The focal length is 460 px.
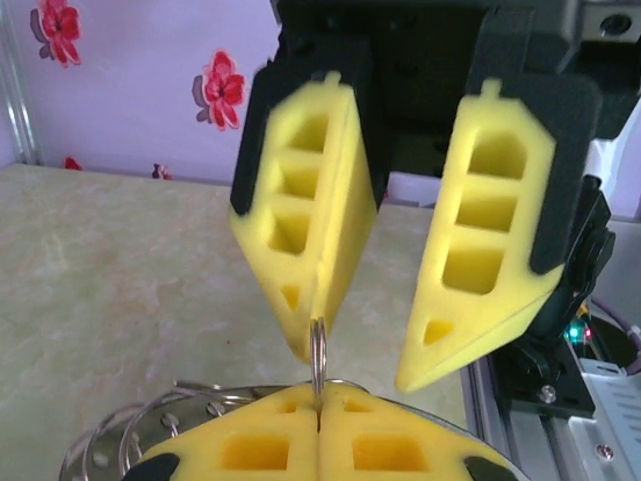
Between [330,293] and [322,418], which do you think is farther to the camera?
[330,293]

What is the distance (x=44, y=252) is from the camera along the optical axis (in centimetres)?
51.1

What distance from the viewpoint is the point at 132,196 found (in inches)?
26.00

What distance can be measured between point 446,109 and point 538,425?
0.294 m

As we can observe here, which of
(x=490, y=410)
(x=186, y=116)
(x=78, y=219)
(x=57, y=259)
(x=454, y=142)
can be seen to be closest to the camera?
(x=454, y=142)

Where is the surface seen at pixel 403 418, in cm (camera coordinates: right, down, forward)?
(1.4, 3.0, 7.6)

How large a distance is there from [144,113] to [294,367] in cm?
55.1

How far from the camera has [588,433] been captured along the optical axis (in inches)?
12.93

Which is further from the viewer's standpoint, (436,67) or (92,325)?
(92,325)

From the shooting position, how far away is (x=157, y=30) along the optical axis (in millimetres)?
678

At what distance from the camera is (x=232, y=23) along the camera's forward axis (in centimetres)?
65.6

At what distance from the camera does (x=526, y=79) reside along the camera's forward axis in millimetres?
92

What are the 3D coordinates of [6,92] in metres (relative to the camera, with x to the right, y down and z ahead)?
(-0.521, -0.246, 0.740)

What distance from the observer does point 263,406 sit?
0.264ft

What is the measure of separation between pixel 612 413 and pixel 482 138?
0.348m

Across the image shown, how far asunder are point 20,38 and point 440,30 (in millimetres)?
843

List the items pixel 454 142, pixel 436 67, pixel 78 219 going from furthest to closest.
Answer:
1. pixel 78 219
2. pixel 436 67
3. pixel 454 142

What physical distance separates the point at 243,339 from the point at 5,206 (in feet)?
1.451

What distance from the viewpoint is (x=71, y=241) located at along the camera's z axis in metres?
0.538

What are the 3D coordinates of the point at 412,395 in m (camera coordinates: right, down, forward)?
(0.071, 0.119, 0.352)

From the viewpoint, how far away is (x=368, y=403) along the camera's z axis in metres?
0.081

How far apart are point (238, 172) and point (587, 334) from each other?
0.433 metres

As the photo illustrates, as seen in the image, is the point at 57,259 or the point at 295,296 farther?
the point at 57,259
